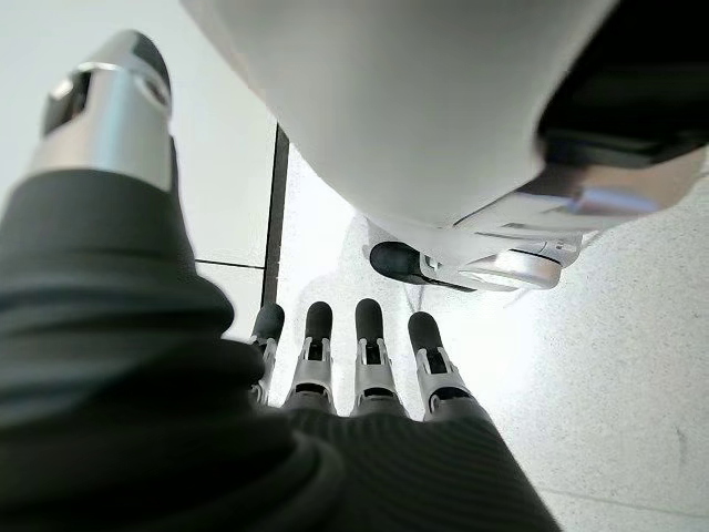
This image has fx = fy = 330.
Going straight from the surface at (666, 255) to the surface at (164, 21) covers 709 millimetres.
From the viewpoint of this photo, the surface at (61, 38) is 270 millimetres away.
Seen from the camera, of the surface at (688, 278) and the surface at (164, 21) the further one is the surface at (688, 278).
